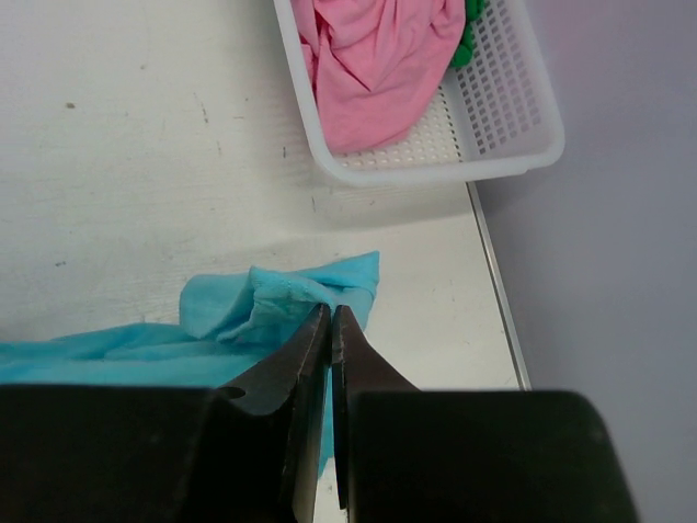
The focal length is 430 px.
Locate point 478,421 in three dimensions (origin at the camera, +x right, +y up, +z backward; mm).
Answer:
(10, -12, -33)

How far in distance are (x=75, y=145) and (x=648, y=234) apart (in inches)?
19.85

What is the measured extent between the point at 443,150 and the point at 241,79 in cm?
23.3

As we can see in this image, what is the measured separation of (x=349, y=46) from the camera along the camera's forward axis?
40.7 centimetres

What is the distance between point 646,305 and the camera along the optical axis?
0.38 meters

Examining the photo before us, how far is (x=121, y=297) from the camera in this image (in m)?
0.36

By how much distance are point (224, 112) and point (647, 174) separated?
38.8 cm

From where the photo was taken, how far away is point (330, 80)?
40.9cm

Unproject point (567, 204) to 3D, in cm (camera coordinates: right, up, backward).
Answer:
(22.6, 5.9, -44.0)

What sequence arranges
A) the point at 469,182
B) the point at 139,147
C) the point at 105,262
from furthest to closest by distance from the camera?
the point at 469,182 → the point at 139,147 → the point at 105,262

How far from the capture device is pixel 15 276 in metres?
0.33

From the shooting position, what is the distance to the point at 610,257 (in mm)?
405

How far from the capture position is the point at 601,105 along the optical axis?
392mm

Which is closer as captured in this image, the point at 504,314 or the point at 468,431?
the point at 468,431

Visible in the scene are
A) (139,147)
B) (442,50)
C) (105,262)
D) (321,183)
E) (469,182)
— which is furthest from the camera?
(469,182)

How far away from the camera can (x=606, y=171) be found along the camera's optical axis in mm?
396

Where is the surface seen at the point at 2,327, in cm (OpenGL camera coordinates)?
(-26.4, -5.0, -32.4)

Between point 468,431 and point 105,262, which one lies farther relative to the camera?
point 105,262

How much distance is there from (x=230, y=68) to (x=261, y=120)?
0.201ft

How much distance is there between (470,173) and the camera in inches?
14.84

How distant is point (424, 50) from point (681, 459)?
46.8cm

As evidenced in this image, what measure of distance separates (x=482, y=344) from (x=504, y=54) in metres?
0.31

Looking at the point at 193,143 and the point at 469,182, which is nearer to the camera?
the point at 193,143
